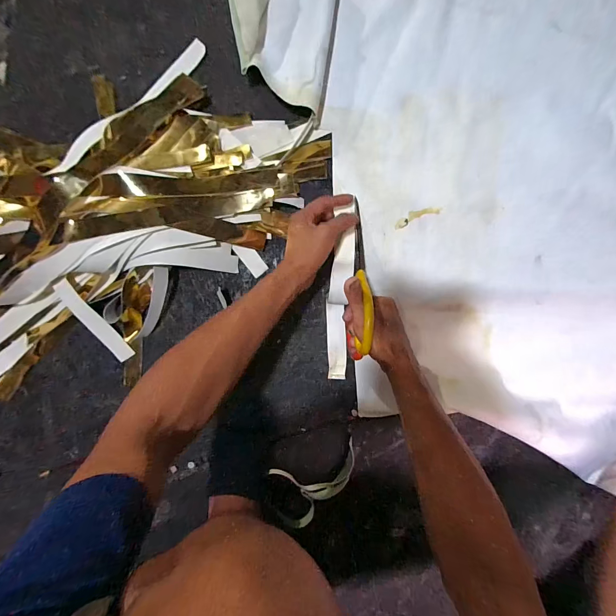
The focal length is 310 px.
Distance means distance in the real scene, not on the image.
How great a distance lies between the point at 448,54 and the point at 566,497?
700 mm

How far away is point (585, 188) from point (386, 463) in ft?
1.661

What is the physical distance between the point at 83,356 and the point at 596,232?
818 millimetres

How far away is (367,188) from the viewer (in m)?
0.474

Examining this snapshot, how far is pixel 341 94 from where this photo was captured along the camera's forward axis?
47.5cm

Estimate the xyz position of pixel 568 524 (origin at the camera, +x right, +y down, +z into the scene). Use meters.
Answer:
(0.408, 0.339, 0.490)

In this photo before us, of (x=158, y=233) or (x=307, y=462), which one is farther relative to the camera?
(x=307, y=462)

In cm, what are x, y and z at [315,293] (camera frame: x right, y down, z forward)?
(1.2, -2.4, 50.8)

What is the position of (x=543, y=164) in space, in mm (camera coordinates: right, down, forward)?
(342, -209, 455)

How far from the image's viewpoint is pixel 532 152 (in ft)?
1.501

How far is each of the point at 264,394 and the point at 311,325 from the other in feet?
0.466

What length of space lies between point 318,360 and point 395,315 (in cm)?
18.1

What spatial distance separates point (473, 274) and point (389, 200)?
0.171 metres

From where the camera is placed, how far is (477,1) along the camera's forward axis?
17.85 inches

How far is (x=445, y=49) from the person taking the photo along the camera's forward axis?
46.4cm

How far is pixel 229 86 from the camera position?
0.484 m

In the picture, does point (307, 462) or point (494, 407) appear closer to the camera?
point (494, 407)

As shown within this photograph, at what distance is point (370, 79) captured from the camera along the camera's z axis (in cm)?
47.0

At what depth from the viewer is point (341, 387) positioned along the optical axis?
521 mm

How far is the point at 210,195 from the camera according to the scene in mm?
451
